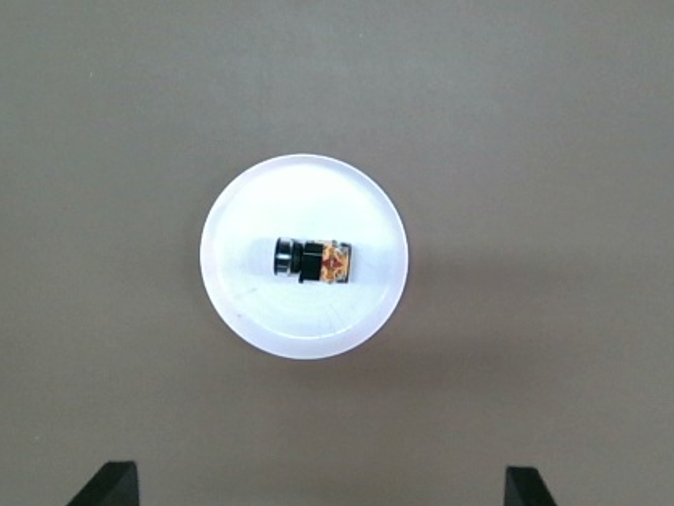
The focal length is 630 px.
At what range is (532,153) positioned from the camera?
1.811 feet

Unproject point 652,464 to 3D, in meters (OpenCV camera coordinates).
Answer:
(0.305, 0.206, 0.585)

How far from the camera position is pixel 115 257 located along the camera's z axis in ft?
1.930

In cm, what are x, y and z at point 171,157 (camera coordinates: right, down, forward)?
(-14.9, -8.7, 57.2)

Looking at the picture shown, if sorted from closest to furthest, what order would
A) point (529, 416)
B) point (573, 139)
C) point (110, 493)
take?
1. point (110, 493)
2. point (573, 139)
3. point (529, 416)

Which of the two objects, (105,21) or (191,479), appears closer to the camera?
(105,21)

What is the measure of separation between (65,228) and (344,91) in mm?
286

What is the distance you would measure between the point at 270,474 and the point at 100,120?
36.9 centimetres

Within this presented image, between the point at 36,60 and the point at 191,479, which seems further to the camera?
the point at 191,479

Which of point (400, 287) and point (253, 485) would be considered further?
point (253, 485)

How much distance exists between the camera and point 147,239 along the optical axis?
58.4 cm

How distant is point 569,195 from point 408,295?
17.2 cm

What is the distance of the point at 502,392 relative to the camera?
585 mm

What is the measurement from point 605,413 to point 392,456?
20.8 centimetres

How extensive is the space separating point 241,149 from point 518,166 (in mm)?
250

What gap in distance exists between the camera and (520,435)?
23.20 inches

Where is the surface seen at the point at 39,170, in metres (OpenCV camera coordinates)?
(-0.270, -0.076, 0.580)

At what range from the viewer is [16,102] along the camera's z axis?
0.572 metres

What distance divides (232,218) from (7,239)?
21.3cm

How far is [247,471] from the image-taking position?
0.611m

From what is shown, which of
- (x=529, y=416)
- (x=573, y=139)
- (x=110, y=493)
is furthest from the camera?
(x=529, y=416)

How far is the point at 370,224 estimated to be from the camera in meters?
0.568

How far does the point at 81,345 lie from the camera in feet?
1.978
